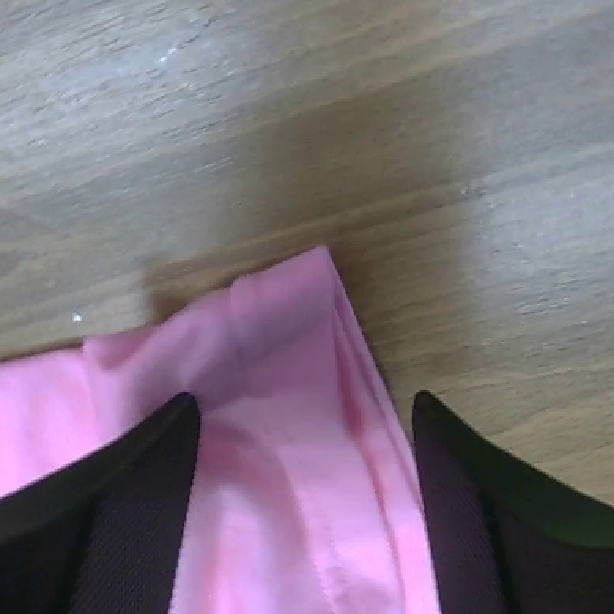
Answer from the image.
<question>How far the fingers are from the pink cloth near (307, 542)?
[A] 0.027 meters
[B] 0.077 meters
[C] 0.045 meters</question>
<answer>C</answer>
